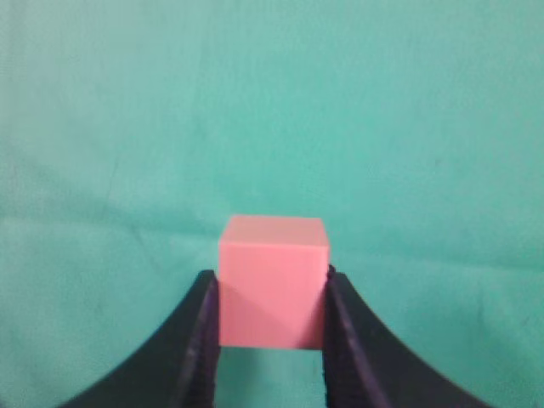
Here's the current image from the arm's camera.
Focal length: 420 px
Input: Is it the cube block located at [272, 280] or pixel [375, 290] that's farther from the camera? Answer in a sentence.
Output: The more distant is pixel [375, 290].
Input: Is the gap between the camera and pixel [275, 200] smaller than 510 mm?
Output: yep
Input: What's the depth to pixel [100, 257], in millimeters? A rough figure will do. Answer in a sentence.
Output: The depth is 228 mm.
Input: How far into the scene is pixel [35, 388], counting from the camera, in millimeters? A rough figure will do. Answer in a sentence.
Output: Pixel [35, 388] sits about 228 mm away.
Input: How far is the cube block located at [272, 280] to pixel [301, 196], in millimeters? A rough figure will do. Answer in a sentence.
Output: The distance is about 104 mm.
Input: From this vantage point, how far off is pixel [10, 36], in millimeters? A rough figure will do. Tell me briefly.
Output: Looks like 244 mm.
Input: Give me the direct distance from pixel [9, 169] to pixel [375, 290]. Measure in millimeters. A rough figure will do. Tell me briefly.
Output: ~211 mm
